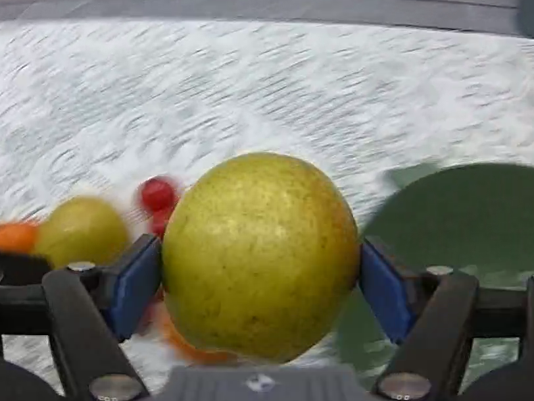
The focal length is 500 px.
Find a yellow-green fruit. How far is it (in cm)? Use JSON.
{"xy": [260, 255], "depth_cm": 11.6}
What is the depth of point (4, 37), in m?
0.615
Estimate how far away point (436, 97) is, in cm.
45.1
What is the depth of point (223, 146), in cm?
41.3
